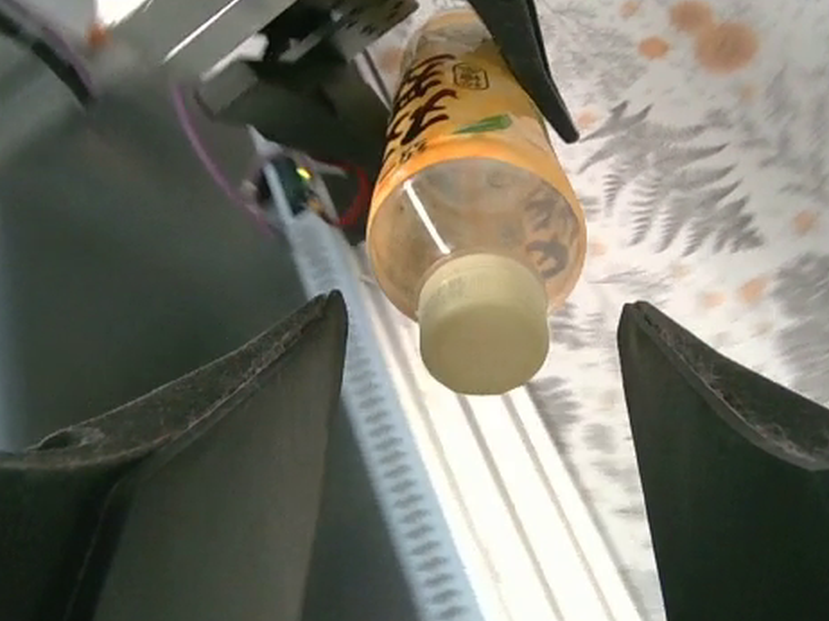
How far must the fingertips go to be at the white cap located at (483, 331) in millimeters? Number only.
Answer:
13
